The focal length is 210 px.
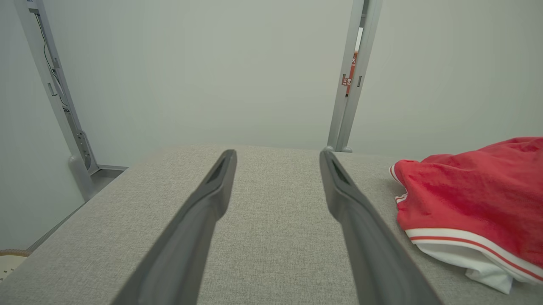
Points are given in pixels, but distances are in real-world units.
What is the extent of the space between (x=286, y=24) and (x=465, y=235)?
0.627 metres

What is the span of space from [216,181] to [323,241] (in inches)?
8.25

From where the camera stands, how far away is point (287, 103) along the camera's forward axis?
714 mm

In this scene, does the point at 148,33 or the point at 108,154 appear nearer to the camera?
the point at 148,33

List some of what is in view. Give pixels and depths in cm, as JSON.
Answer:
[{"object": "red garment", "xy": [475, 191], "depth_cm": 22.6}]

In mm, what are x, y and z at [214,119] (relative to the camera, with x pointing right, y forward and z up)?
(-207, 751, 98)

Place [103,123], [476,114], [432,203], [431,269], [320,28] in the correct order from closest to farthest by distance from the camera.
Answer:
1. [431,269]
2. [432,203]
3. [320,28]
4. [476,114]
5. [103,123]

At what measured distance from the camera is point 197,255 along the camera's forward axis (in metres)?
0.066

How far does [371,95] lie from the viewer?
69.0cm

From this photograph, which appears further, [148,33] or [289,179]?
[148,33]

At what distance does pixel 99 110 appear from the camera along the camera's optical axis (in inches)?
29.73

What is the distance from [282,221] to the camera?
0.271 metres

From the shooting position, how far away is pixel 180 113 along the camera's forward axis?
748mm

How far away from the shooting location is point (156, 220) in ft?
0.881

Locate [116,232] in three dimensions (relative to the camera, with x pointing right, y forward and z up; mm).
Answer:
(-192, 251, -108)

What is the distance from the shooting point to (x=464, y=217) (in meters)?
0.228

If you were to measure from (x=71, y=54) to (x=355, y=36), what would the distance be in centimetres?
93.2

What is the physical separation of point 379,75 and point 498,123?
0.492 m
